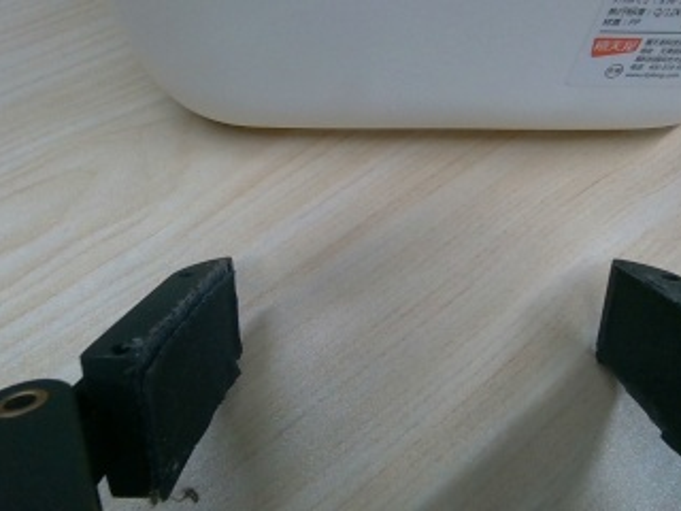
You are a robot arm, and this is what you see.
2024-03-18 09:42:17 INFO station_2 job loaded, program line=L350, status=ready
> What is the distance between the spot located at column 386, row 64 and pixel column 530, row 465, measured point to point?
11.4 centimeters.
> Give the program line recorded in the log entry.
Program line L350
> What is the Euclidean distance between pixel column 362, row 60 and pixel column 277, row 397?
9.3 centimeters.
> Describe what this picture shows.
Two black gripper fingers are held open over a light wood-grain surface, with a white, round-cornered object bearing a printed label at the top.
> Need depth of pixel column 530, row 465 from the camera.
11.3 centimeters.
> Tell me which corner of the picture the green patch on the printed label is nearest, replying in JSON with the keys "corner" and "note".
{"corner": "top right", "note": "The coloured patch on the label is red-orange, not green."}
> Estimate how far from the lens the spot located at column 386, row 64 is.
12.9 centimeters.
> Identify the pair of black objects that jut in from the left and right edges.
They are the two fingers of a gripper.
